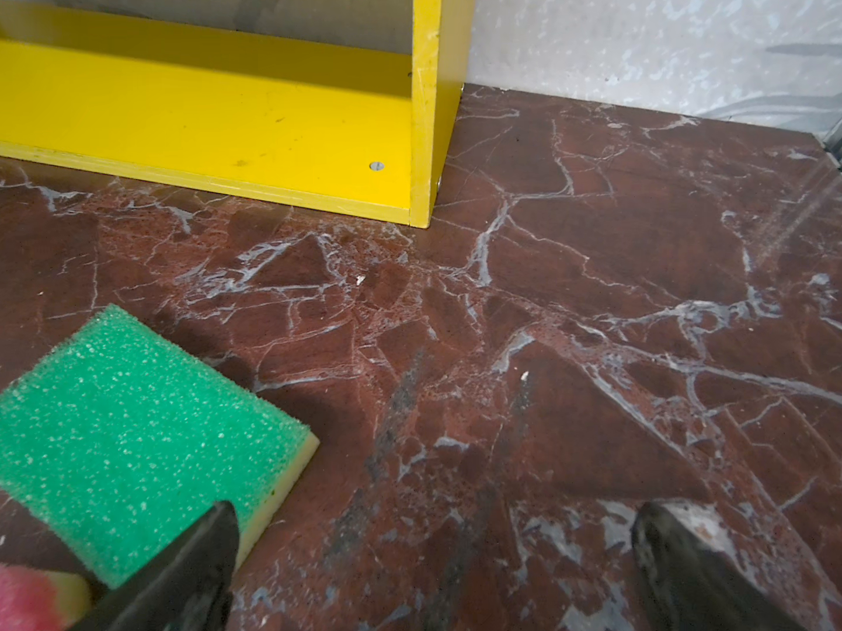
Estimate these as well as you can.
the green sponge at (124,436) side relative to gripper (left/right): Left
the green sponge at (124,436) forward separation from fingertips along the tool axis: 48 millimetres
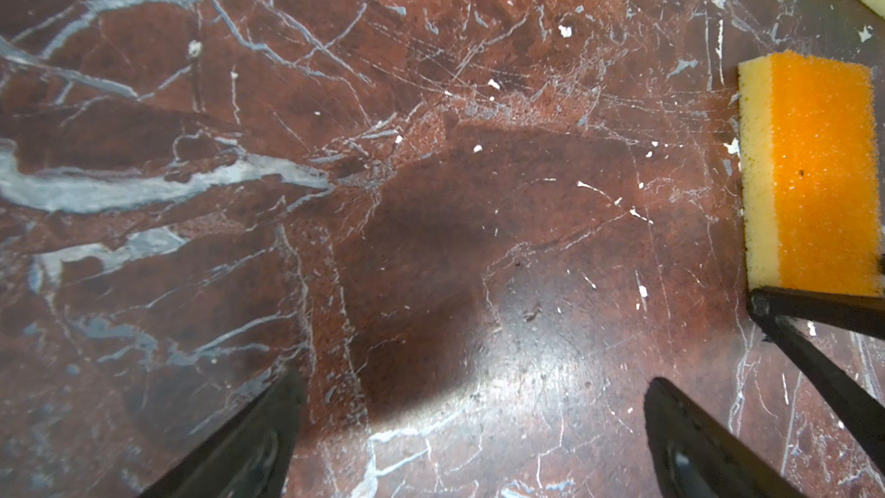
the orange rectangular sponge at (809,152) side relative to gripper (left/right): Right
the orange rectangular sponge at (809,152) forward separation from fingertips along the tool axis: 99 millimetres
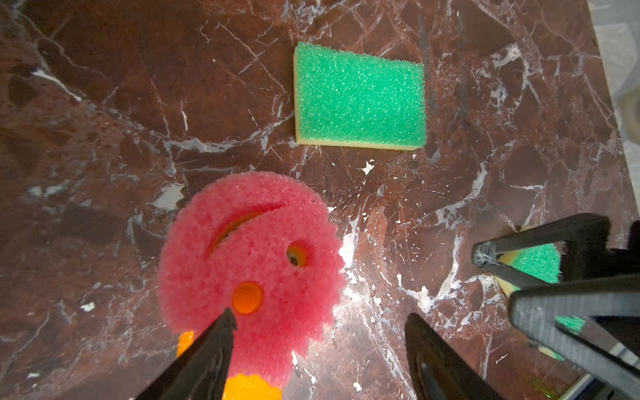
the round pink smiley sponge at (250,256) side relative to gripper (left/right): Left
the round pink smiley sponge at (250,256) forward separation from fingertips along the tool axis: 32 millimetres
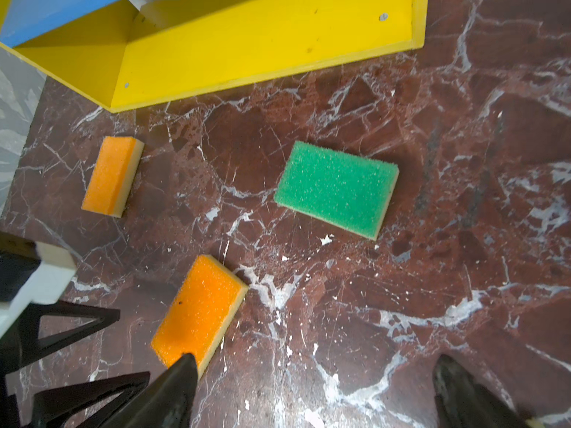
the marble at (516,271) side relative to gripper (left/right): Right
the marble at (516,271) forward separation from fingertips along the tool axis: 104 millimetres
